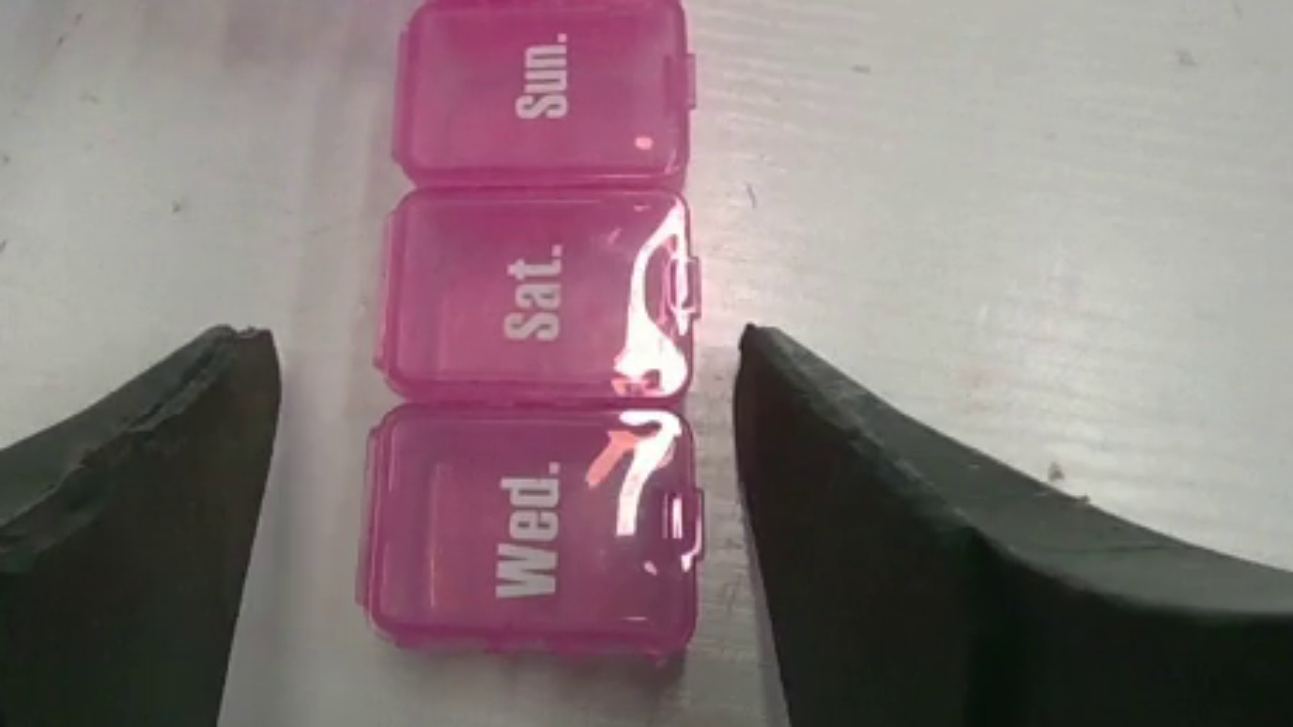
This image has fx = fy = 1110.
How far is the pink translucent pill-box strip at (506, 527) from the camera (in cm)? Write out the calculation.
Physical span ≈ 3.9 cm
Edge pixels: (368, 524), (703, 533)
Span in pixels = √((703 − 368)² + (533 − 524)²) = 335 px
Distance = focal length × physical span ÷ span in pixels = 1110 × 3.9 ÷ 335 = 12.9 cm
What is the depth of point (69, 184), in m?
0.18
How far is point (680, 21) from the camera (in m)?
0.15
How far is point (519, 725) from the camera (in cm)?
14.2
